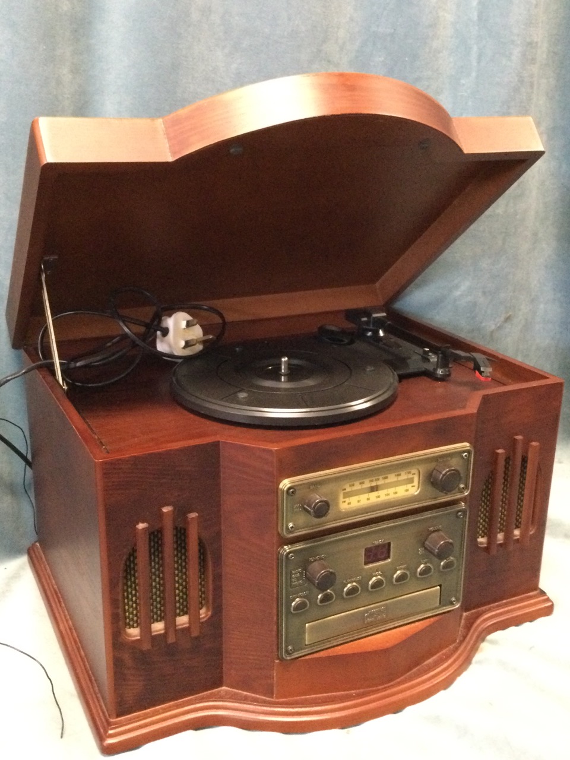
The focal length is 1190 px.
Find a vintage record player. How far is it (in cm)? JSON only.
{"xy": [280, 420], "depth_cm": 96.4}
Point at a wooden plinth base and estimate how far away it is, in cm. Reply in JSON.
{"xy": [279, 711], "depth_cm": 99.5}
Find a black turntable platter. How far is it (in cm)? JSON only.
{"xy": [285, 383], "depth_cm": 104.1}
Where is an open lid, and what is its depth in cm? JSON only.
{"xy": [257, 198], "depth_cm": 106.2}
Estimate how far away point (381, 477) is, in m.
0.984
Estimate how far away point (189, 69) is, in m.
1.164
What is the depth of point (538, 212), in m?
1.379
